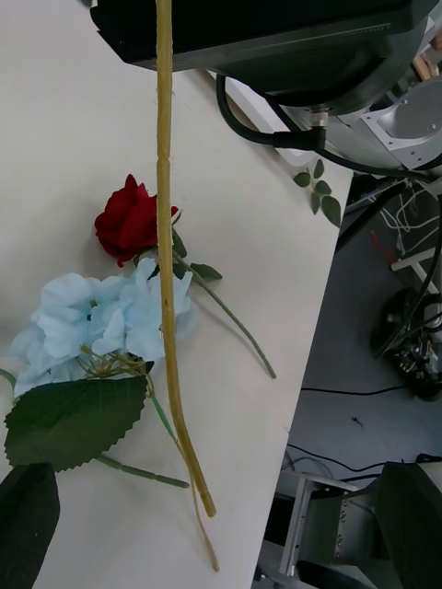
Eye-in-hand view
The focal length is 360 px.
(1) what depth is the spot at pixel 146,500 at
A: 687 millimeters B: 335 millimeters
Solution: B
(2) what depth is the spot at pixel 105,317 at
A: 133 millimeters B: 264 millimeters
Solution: B
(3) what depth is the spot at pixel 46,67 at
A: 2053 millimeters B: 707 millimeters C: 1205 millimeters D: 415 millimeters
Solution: D
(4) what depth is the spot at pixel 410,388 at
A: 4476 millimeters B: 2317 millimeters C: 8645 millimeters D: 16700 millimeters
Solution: B
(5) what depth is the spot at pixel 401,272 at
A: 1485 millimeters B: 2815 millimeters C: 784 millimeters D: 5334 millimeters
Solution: B
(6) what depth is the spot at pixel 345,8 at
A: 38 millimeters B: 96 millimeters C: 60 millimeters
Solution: B
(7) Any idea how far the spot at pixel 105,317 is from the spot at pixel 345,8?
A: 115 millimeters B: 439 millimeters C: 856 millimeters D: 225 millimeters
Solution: D
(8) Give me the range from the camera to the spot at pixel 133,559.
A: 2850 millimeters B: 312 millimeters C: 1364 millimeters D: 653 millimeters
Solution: B
